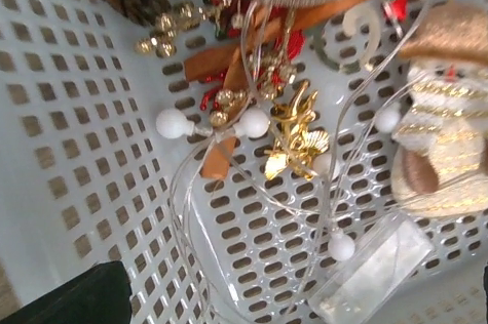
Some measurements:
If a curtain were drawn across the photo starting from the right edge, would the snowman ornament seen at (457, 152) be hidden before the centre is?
Yes.

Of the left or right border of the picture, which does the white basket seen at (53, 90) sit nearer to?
Left.

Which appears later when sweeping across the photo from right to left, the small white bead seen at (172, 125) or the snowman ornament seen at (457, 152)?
The small white bead.

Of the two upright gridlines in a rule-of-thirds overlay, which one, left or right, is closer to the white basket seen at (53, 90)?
Left.

